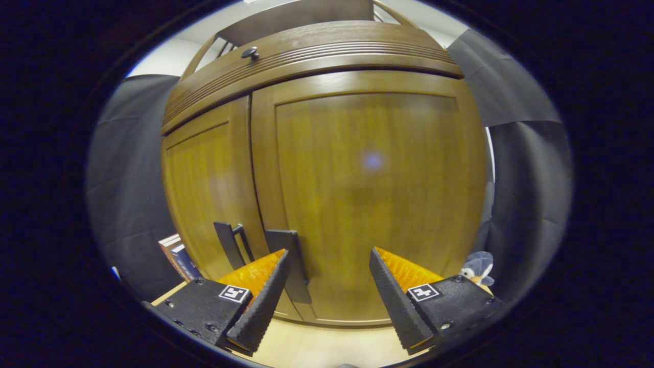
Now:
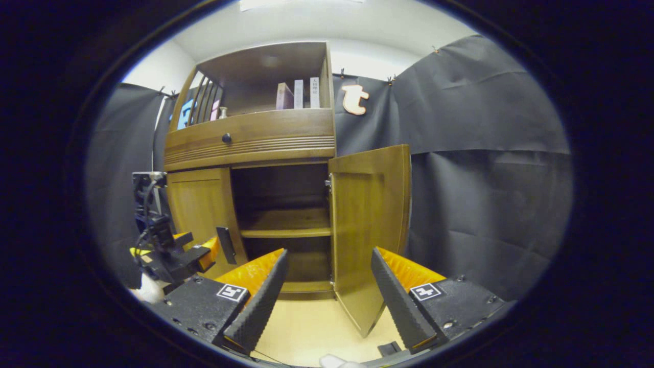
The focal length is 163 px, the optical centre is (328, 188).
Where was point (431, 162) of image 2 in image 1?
[516, 135]
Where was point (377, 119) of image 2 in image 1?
hidden
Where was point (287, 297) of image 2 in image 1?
[344, 324]
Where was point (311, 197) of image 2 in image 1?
hidden
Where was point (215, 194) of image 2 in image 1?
[220, 154]
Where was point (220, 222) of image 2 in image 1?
[230, 210]
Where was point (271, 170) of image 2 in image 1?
hidden
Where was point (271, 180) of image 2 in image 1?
hidden
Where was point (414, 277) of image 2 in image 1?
on the gripper
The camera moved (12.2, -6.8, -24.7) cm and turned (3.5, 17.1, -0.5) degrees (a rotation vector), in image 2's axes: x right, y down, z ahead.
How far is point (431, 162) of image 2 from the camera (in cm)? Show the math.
In image 1: (516, 135)
Lens distortion: too large to triangulate
Depth ≈ 74.7 cm
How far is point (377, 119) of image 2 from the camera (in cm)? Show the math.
In image 1: hidden, so can't triangulate
Depth ≈ 99.5 cm
